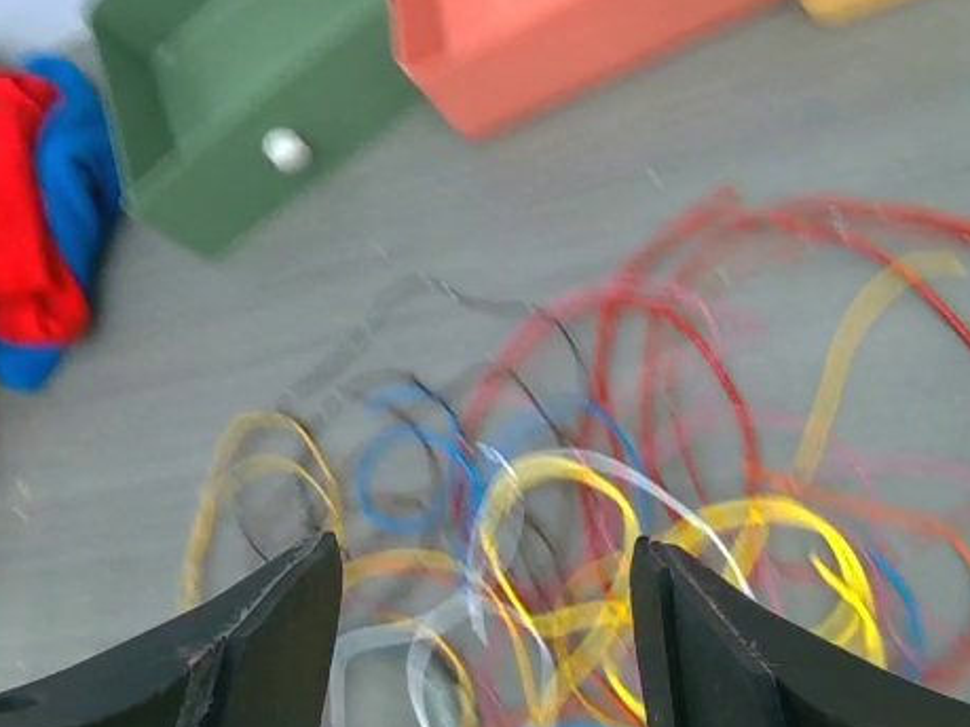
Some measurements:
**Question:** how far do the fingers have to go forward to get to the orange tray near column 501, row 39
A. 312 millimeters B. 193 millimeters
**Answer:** A

